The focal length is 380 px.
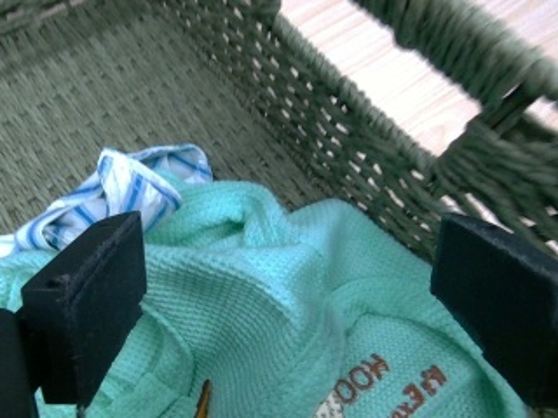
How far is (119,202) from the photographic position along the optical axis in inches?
5.47

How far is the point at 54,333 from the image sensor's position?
6.1cm

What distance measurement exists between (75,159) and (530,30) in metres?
0.300

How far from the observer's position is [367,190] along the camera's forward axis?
0.167 m

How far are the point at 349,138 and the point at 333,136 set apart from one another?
0.010 m

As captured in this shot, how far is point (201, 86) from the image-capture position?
215 millimetres

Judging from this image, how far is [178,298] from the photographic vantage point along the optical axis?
0.426 feet

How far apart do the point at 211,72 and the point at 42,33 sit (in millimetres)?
109

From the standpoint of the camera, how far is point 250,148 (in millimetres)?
202

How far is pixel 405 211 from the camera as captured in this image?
15.5cm

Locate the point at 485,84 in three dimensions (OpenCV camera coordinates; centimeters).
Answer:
(4.9, -3.0, 9.3)

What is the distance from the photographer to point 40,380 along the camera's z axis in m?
0.063

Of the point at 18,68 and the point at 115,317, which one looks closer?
the point at 115,317

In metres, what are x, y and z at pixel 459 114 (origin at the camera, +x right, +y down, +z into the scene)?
(0.106, -0.056, 0.228)

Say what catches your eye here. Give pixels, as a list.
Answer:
- blue-and-white striped cloth [103, 195]

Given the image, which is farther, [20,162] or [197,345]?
[20,162]

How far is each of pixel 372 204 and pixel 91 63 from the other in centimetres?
18.0

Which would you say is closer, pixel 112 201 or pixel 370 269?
pixel 112 201
